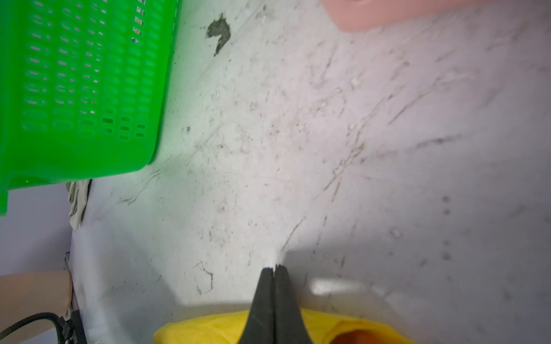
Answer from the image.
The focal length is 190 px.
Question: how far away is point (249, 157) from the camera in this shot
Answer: It's roughly 11.6 centimeters from the lens.

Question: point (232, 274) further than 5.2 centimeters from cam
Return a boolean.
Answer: true

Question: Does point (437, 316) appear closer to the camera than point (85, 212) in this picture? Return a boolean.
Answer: true

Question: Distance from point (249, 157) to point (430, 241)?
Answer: Around 8.9 centimeters, point to point.

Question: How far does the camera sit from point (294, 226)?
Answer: It's 9.5 centimeters away.

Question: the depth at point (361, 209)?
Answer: I'd say 7.7 centimeters.

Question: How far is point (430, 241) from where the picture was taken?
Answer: Maybe 6.4 centimeters.

